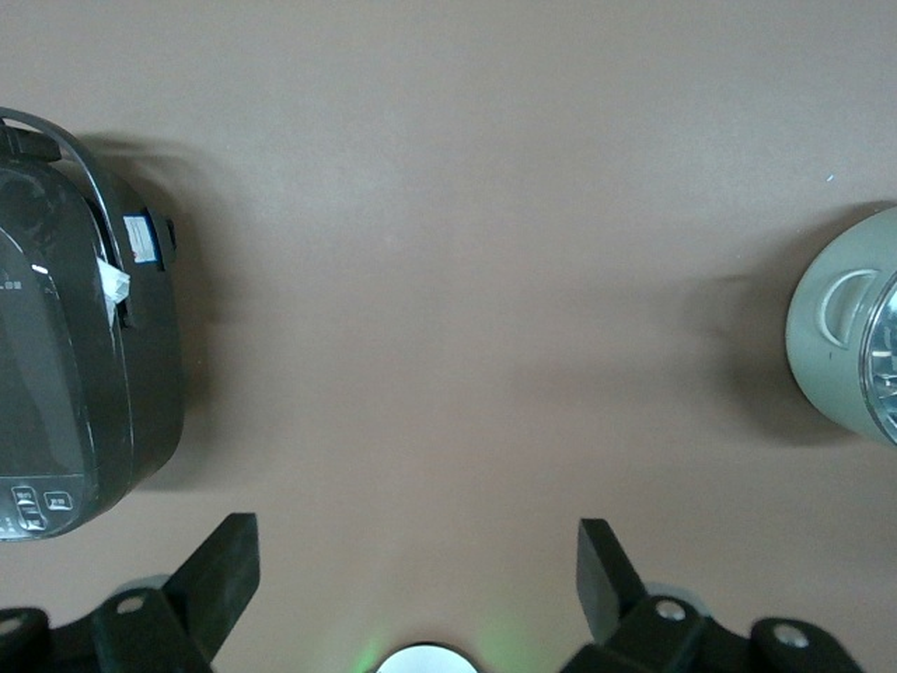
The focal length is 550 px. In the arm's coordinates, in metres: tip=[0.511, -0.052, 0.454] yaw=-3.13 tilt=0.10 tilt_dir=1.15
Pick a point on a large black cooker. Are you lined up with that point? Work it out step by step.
Large black cooker: at (70, 323)
Spot straight below the gripper: (460, 325)
Offset right in the image: about -0.323 m
Offset up in the image: about 0.032 m
Image right, in the arm's axes = (cos(yaw), sin(yaw)) = (cos(-3.13), sin(-3.13)) = (-1.000, -0.012)
Image up, in the arm's axes = (-sin(yaw), cos(yaw)) = (0.012, -1.000)
Move = offset right * image right + offset up * image up = -0.323 * (-1.000, -0.012) + 0.032 * (0.012, -1.000) = (0.323, -0.028) m
Target = tip + move = (0.511, -0.052) + (0.323, -0.028) = (0.834, -0.080) m
Distance to move = sqrt(0.323^2 + (-0.028)^2) = 0.324 m
Lined up (within 0.02 m)? 0.324 >= 0.02, so no
